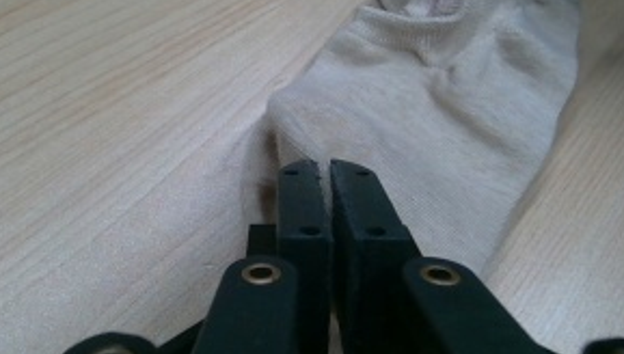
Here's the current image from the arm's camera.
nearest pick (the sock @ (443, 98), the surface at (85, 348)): The surface at (85, 348)
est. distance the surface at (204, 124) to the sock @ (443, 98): 8.7 cm
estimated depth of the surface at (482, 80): 17.6 cm
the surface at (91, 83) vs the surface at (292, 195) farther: The surface at (91, 83)
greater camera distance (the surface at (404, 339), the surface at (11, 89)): The surface at (11, 89)
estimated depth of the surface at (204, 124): 16.5 cm
